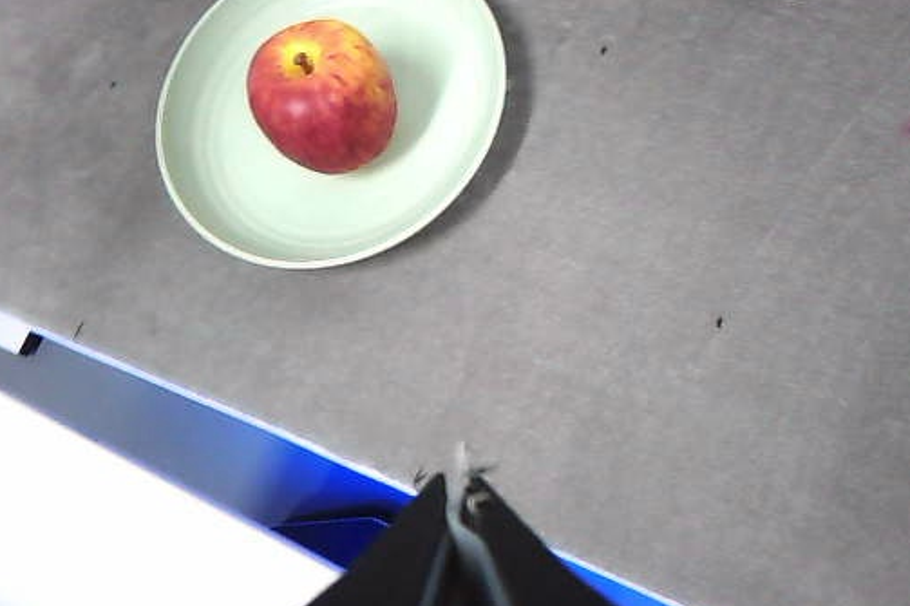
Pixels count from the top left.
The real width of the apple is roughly 70 mm.
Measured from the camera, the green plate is 454 mm away.
